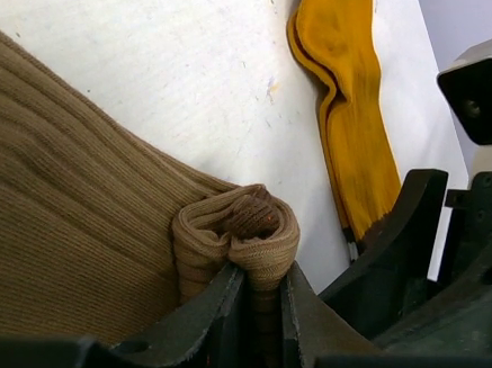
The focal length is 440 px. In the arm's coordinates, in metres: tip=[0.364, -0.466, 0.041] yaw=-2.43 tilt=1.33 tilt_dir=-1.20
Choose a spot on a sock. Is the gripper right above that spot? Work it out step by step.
Sock: at (330, 27)
Spot straight below the gripper: (207, 273)
Gap right in the picture ≈ 0.066 m
Gap up in the picture ≈ 0.144 m
Picture right, in the arm's axes = (cos(yaw), sin(yaw)) = (cos(-2.43), sin(-2.43)) = (-0.757, -0.653)
Picture up, in the arm's axes = (-sin(yaw), cos(yaw)) = (0.653, -0.757)
Move = gap right × picture right + gap up × picture up = 0.066 × (-0.757, -0.653) + 0.144 × (0.653, -0.757) = (0.044, -0.152) m
Target = tip + move = (0.364, -0.466) + (0.044, -0.152) = (0.408, -0.618) m
Length of the move = √(0.044² + (-0.152)²) = 0.158 m
Lined up (within 0.02 m)? 0.158 ≥ 0.02, so no
